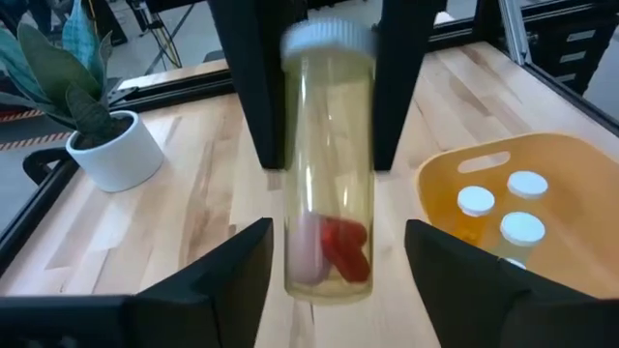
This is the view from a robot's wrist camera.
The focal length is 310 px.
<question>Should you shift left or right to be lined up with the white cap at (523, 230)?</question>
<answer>right</answer>
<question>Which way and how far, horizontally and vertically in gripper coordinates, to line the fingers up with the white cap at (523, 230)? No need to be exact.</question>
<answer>right: 14 cm, down: 5 cm</answer>
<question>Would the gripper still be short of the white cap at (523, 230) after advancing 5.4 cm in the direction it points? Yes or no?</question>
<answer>yes</answer>
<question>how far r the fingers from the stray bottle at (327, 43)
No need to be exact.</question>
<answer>6 cm</answer>
